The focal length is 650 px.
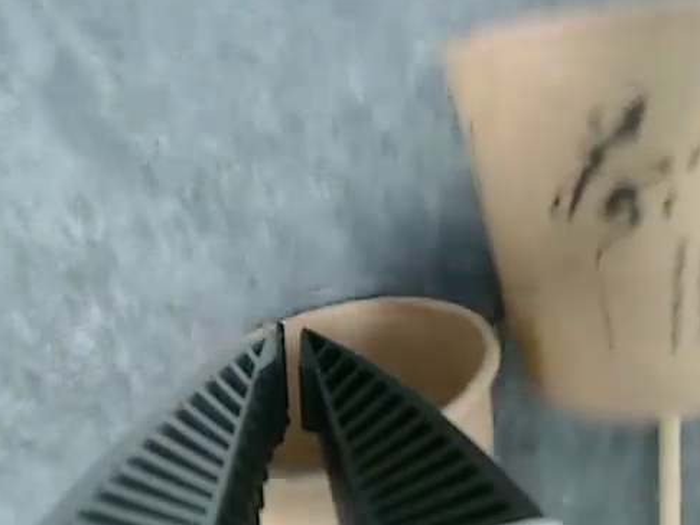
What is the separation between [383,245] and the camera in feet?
0.61

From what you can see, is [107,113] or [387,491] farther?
[107,113]

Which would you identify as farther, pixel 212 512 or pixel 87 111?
pixel 87 111

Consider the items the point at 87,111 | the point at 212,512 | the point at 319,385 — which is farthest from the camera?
the point at 87,111

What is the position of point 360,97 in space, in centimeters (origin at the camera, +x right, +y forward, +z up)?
(0.3, 17.5, 4.4)

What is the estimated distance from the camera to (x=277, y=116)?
174mm

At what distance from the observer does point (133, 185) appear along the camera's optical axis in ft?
0.57

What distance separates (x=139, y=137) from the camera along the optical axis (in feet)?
0.56

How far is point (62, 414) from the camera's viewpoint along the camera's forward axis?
18.0cm

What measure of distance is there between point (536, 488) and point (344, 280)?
0.08 meters

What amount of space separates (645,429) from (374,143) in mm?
114

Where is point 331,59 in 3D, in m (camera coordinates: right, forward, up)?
(-0.005, 0.174, 0.054)

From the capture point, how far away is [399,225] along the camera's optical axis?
0.18m

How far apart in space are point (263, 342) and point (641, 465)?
0.12 meters

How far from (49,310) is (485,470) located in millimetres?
133

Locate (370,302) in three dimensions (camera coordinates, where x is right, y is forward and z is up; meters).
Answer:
(0.006, 0.186, -0.011)

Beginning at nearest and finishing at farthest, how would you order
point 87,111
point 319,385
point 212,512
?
point 212,512 < point 319,385 < point 87,111

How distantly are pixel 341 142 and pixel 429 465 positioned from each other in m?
0.10

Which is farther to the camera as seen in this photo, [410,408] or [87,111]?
[87,111]

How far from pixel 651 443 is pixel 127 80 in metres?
0.18

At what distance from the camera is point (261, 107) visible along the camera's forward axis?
17.3 centimetres

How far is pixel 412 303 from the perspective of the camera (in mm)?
182

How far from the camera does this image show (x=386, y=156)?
17.7 centimetres
